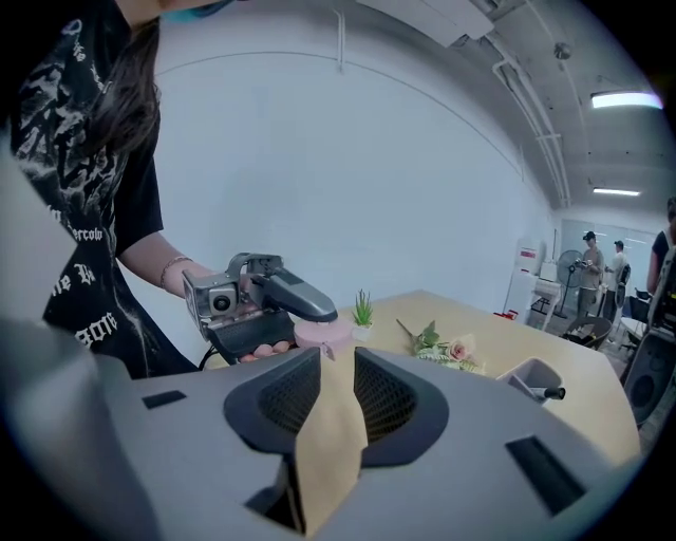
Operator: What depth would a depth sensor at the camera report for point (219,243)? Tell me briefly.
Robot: About 60.1 cm.
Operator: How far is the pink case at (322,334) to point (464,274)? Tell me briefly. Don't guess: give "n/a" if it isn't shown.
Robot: About 137.5 cm apart.
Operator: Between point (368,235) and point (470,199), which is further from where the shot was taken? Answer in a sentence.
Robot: Point (470,199) is deeper.
